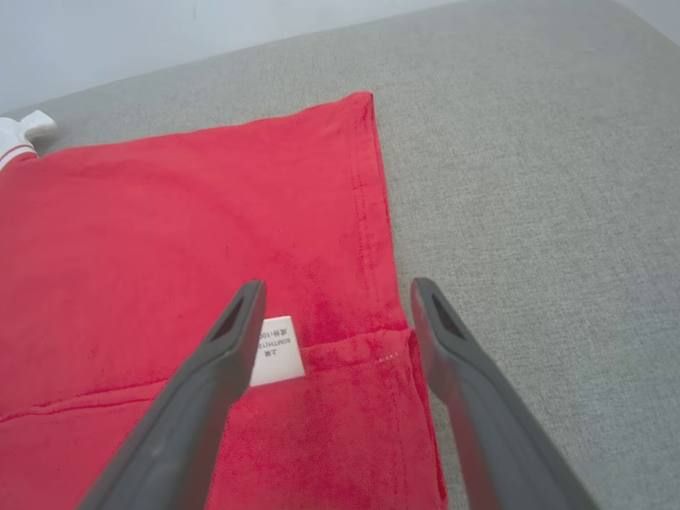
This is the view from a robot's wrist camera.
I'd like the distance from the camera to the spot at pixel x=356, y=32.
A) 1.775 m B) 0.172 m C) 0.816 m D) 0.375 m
D
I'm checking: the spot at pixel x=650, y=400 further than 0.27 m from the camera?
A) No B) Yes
A
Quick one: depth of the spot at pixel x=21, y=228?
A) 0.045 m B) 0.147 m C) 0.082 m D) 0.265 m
D
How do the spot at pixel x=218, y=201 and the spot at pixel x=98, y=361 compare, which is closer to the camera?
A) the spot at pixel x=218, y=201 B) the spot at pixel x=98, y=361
B
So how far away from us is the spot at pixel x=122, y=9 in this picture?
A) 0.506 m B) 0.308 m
A
